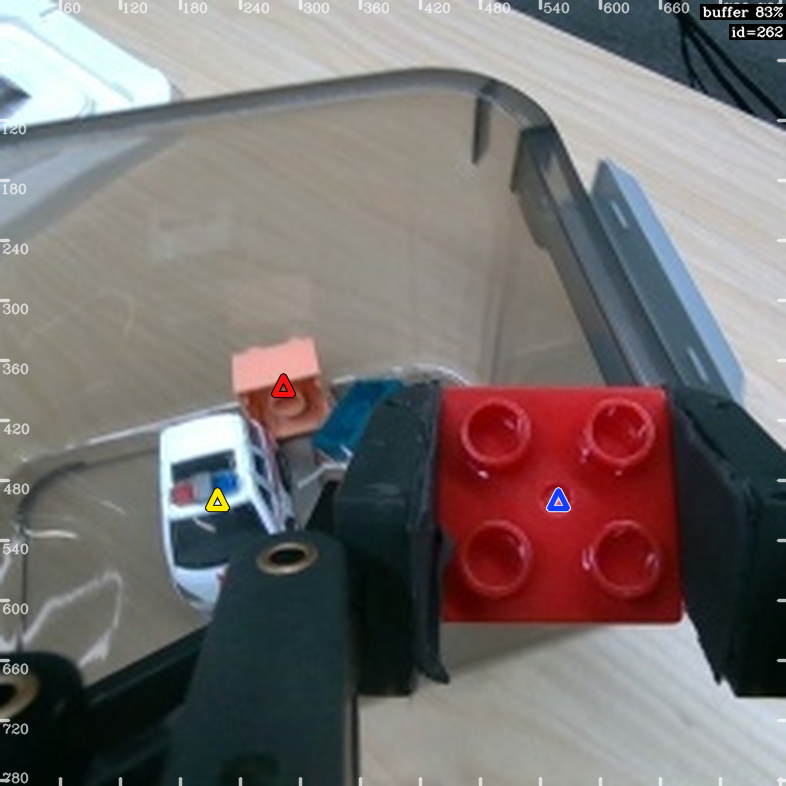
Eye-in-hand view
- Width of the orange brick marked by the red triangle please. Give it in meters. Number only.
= 0.031
